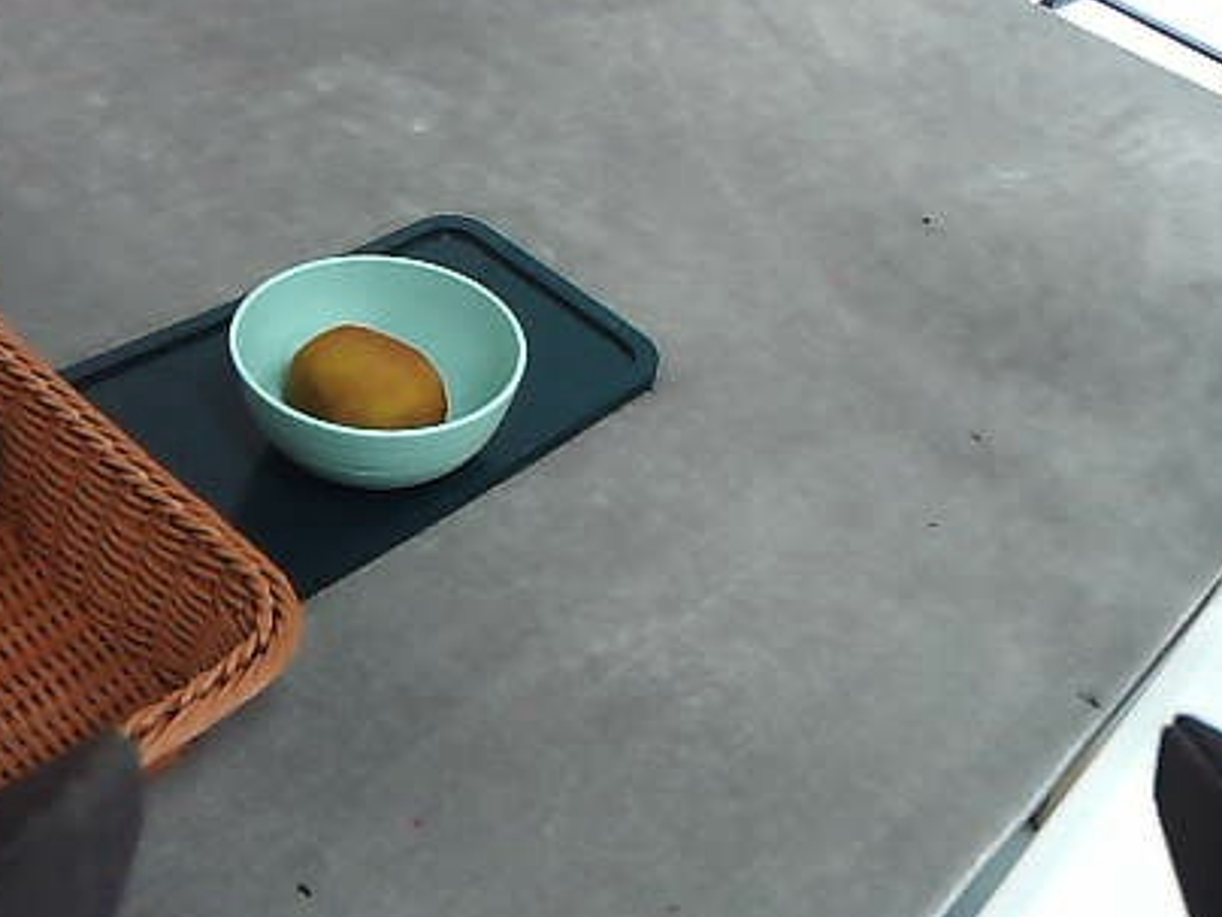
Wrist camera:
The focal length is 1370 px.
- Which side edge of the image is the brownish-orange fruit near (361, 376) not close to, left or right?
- Right
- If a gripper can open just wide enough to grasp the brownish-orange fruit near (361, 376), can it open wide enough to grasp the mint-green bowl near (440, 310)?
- No
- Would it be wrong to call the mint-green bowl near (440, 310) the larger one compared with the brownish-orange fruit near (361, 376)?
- No
